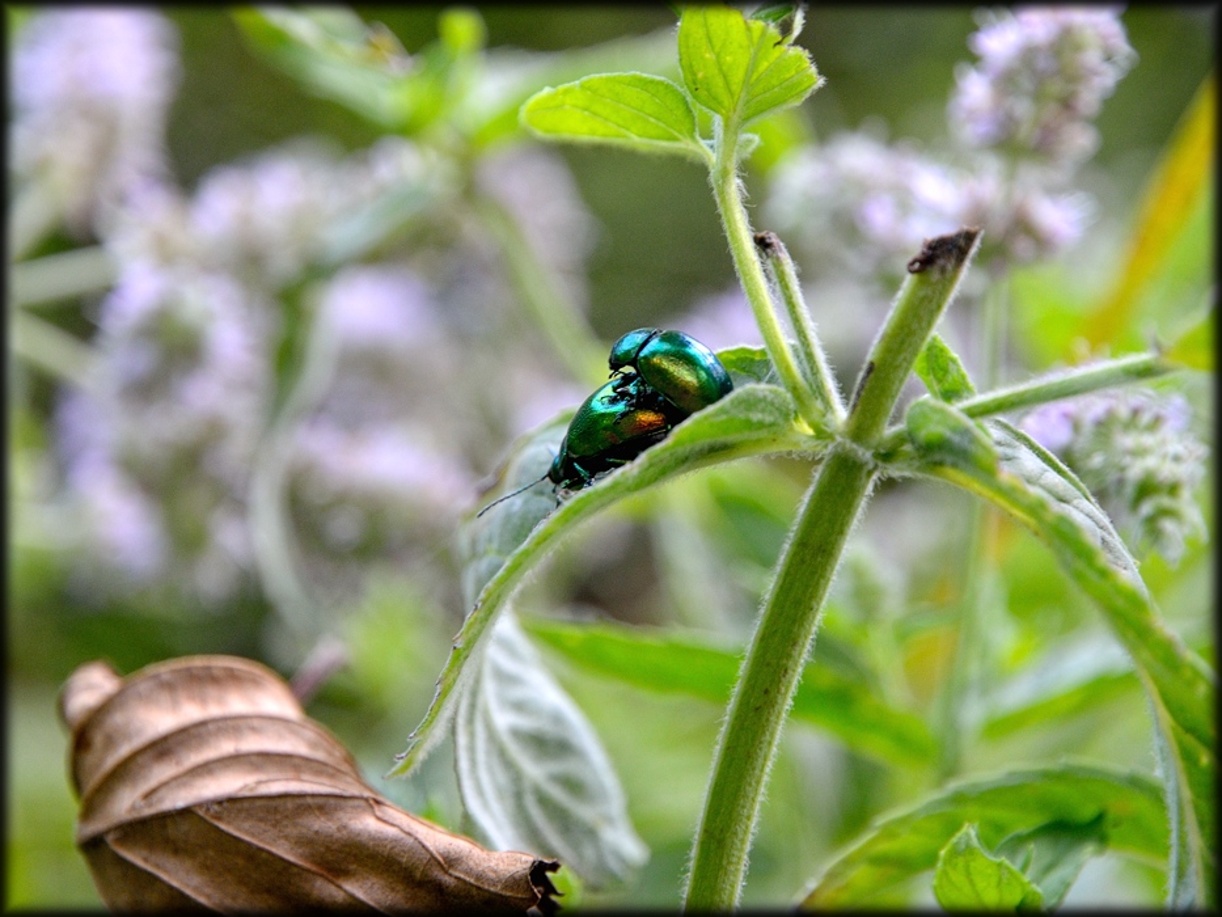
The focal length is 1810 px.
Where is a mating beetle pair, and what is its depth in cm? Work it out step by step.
Pixel: (637, 404)
Endpoints: (480, 514), (705, 346)
Apparent size = sqrt((705 - 480)**2 + (514 - 346)**2) = 281 px
Physical size ~ 1.6 cm
Depth = focal length * physical size / apparent size = 1810 * 1.6 / 281 = 10.3 cm
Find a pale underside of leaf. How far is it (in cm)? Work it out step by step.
Pixel: (658, 464)
Endpoints: (394, 767), (772, 385)
Apparent size = sqrt((772 - 394)**2 + (767 - 385)**2) = 537 px
Physical size ~ 2.8 cm
Depth = focal length * physical size / apparent size = 1810 * 2.8 / 537 = 9.4 cm
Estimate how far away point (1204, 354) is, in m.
0.093
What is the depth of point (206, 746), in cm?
11.0
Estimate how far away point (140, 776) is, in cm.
11.0
